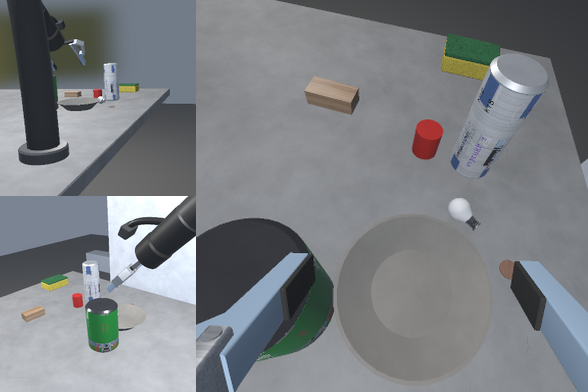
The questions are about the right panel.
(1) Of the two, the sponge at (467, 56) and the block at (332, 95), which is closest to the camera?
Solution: Looks like the block.
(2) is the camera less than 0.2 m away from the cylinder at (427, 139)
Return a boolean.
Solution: false
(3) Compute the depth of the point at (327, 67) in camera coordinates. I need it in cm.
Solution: The point at (327, 67) sits about 39.0 cm away.
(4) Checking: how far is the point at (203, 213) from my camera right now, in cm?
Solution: Looks like 26.3 cm.
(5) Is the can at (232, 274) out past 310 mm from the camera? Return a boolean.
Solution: false
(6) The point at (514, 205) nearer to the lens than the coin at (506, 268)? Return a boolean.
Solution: false
